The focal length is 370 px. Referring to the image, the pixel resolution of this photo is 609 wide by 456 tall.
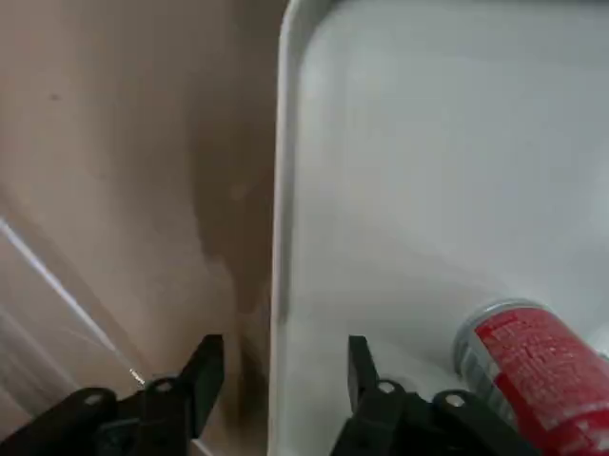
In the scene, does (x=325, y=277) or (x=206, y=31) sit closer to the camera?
(x=206, y=31)

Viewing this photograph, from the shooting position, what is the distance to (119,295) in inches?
7.07

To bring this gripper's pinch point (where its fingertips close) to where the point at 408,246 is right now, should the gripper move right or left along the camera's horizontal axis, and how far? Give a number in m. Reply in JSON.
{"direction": "right", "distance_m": 0.054}

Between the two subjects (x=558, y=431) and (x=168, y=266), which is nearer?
(x=558, y=431)

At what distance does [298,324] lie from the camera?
18.1 cm

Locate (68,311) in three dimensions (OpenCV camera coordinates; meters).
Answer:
(-0.119, 0.039, 0.183)

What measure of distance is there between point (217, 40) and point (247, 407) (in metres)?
0.182

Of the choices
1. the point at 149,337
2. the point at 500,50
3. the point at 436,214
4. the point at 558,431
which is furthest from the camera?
the point at 149,337

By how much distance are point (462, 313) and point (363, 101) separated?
0.360 ft

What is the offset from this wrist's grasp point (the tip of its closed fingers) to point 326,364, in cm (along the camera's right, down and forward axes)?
(1.9, 1.7, 3.4)

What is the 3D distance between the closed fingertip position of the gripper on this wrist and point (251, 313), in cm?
3.3

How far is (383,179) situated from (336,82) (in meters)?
0.043

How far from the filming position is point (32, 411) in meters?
0.207

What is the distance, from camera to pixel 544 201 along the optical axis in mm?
157

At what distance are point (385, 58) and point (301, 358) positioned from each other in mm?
143

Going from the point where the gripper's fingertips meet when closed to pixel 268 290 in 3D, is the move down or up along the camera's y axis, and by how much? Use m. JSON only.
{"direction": "up", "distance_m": 0.023}

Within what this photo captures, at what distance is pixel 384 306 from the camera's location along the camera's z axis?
0.579 feet

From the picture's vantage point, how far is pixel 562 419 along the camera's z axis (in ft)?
0.385

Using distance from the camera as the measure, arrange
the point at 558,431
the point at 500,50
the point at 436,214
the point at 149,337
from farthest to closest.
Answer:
1. the point at 149,337
2. the point at 436,214
3. the point at 500,50
4. the point at 558,431

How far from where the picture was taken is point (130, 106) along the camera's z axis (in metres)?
0.148

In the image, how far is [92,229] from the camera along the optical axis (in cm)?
16.7

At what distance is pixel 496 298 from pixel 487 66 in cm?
10.3

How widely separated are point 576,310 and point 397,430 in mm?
143

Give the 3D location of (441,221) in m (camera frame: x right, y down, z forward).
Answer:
(0.059, -0.005, 0.161)

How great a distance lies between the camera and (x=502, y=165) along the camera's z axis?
0.152 meters

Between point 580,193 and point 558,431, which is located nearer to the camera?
point 558,431

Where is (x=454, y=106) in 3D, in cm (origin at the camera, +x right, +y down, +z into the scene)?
(5.8, -5.0, 14.4)
